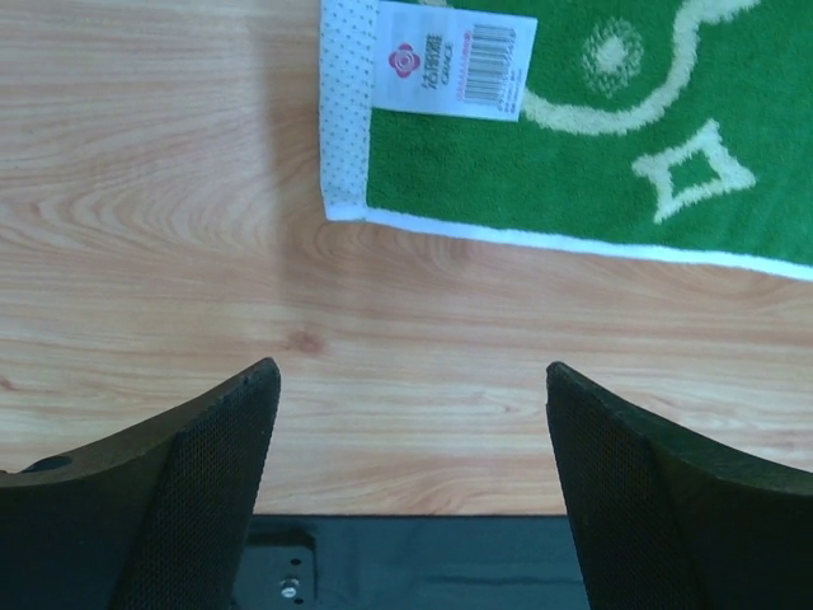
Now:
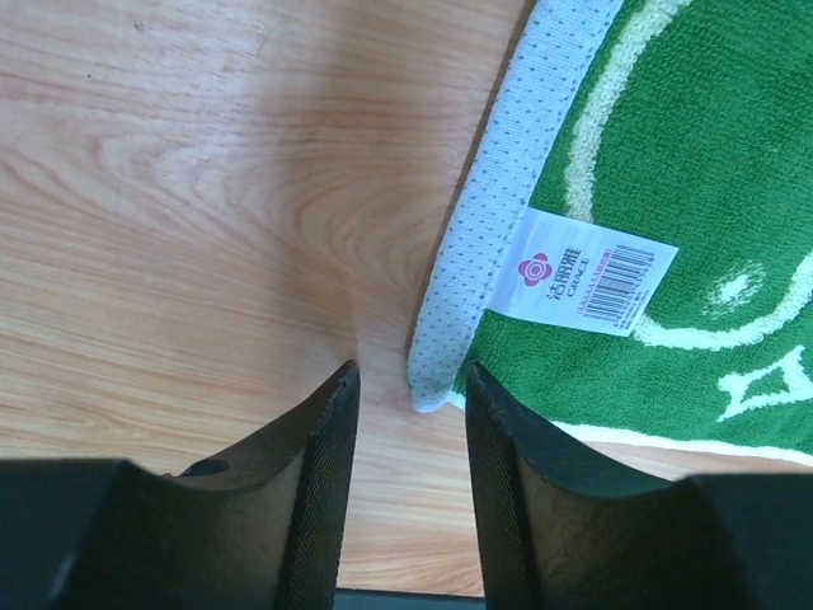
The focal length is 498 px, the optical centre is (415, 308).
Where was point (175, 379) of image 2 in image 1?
[143, 354]
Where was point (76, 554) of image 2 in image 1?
on the gripper
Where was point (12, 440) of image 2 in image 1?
[62, 416]
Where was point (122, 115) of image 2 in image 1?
[44, 184]
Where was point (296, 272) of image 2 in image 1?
[187, 261]
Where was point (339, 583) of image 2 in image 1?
[334, 510]
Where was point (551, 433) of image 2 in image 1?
on the gripper
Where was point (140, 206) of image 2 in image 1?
[76, 239]
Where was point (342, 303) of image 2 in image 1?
[227, 276]
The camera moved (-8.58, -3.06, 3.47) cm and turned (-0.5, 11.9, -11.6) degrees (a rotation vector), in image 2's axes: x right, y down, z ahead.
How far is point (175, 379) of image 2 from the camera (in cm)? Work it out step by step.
In image 1: (143, 354)
Lens distortion: small
Corrected for the turn = (143, 354) rotated by (0.5, -11.9, 11.6) degrees = (-14, 281)
Disparity in x = -14 - 175 = -189 px
Pixels from centre = -14 - 415 = -429 px
Depth = (focal length · move right - pixels from centre · move ahead) / disparity = (498 · (-8.58) - (-429) · 3.47) / (-189) = (-4272.84 - (-1488.63)) / (-189) = -2784.21 / (-189) = 14.7 cm
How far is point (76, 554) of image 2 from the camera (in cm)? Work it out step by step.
In image 1: it moves with the camera, so can't triangulate
Depth ≈ 3.0 cm
